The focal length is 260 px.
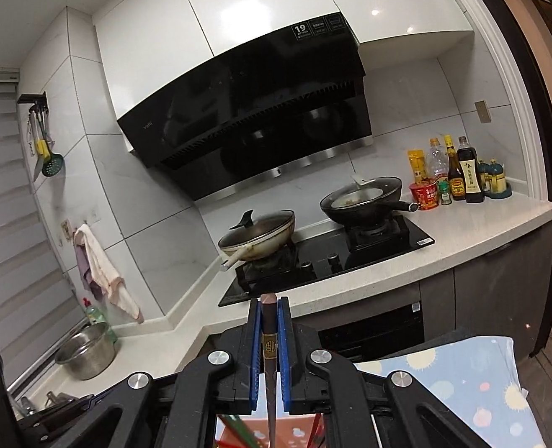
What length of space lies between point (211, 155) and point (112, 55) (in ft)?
2.179

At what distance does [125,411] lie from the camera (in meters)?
0.045

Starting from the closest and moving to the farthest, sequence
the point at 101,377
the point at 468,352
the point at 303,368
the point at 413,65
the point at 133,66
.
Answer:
the point at 303,368 → the point at 468,352 → the point at 101,377 → the point at 133,66 → the point at 413,65

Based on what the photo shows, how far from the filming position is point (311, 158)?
3.624 feet

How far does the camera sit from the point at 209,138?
929 millimetres

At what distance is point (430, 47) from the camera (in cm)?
75.3

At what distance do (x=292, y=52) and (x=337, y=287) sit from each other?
2.424ft

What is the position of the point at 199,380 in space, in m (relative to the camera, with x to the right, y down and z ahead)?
(-0.021, 0.044, 0.061)

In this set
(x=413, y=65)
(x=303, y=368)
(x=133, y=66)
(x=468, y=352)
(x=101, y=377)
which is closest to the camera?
(x=303, y=368)

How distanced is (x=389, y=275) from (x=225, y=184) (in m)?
0.816

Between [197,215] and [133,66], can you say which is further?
[197,215]

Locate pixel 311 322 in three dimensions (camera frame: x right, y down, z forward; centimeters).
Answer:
(10.6, 28.5, 71.3)

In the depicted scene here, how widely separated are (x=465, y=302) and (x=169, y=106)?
3.886ft

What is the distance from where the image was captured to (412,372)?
0.381m

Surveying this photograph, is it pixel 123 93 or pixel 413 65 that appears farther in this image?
pixel 413 65

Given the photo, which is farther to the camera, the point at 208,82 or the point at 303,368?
the point at 208,82

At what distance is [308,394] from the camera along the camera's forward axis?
62 millimetres

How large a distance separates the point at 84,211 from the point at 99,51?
2.498 ft

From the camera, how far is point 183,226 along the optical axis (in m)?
1.117

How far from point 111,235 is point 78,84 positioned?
23.71 inches

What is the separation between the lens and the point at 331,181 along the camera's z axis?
1176 millimetres

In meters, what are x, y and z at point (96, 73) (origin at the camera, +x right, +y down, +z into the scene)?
(-0.732, -0.644, 0.747)

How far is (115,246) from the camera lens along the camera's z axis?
2.473 feet
